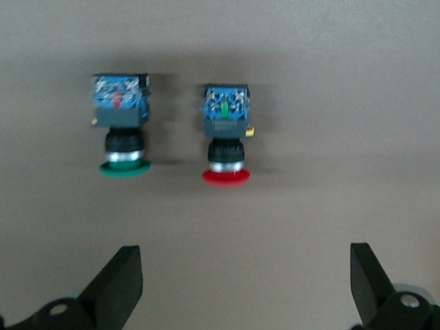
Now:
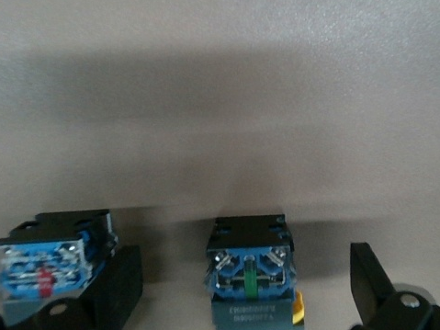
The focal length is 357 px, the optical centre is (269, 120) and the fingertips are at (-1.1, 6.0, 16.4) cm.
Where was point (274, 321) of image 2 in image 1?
[235, 131]
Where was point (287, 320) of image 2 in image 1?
[242, 131]
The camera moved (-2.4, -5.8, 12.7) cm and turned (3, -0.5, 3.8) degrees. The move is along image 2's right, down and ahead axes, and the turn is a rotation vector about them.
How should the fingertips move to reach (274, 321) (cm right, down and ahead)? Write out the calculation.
Same point in image 1: (235, 131)
Lens distortion: small
With the camera's turn undone = (235, 131) rotated by (-3, 0.5, -3.8) degrees = (239, 152)
Shift in y = 152 - 321 = -169 px
Pixels from centre = 152 - 120 = 32 px
Depth = (focal length × move down - pixels from centre × move ahead) / shift = (357 × (-5.8) - 32 × 12.7) / (-169) = (-2070.6 - 406.4) / (-169) = -2477 / (-169) = 14.7 cm
Right of the camera = (x - centre x) × depth / focal length = (274 - 269) × 14.7 / 357 = 0.2 cm
Down from the camera = (y - centre y) × depth / focal length = (321 - 120) × 14.7 / 357 = 8.3 cm
Offset = (right, down, depth) - fingertips = (0.2, 8.3, 14.7) - (-1.1, 6.0, 16.4) = (1.3, 2.3, -1.7) cm
Between the fingers? no
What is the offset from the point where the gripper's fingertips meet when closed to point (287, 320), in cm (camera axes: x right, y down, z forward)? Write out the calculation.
Same point in image 1: (242, 131)
Lens distortion: small
With the camera's turn undone = (242, 131) rotated by (-3, 0.5, -3.8) degrees = (246, 151)
Shift in y = 151 - 320 = -169 px
Pixels from centre = 151 - 120 = 31 px
Depth = (focal length × move down - pixels from centre × move ahead) / shift = (357 × (-5.8) - 31 × 12.7) / (-169) = (-2070.6 - 393.7) / (-169) = -2464.3 / (-169) = 14.6 cm
Right of the camera = (x - centre x) × depth / focal length = (287 - 269) × 14.6 / 357 = 0.7 cm
Down from the camera = (y - centre y) × depth / focal length = (320 - 120) × 14.6 / 357 = 8.2 cm
Offset = (right, down, depth) - fingertips = (0.7, 8.2, 14.6) - (-1.1, 6.0, 16.4) = (1.8, 2.2, -1.8) cm
Between the fingers? no
